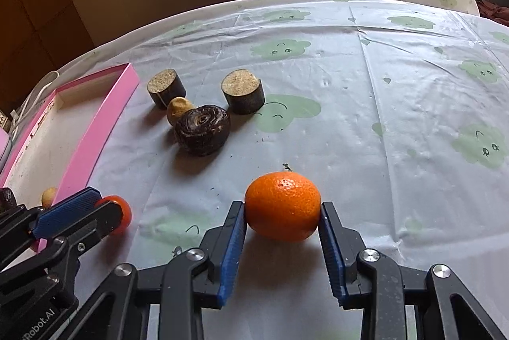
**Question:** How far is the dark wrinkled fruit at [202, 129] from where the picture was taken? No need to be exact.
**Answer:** about 17cm

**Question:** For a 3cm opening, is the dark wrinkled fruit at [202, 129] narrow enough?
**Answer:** no

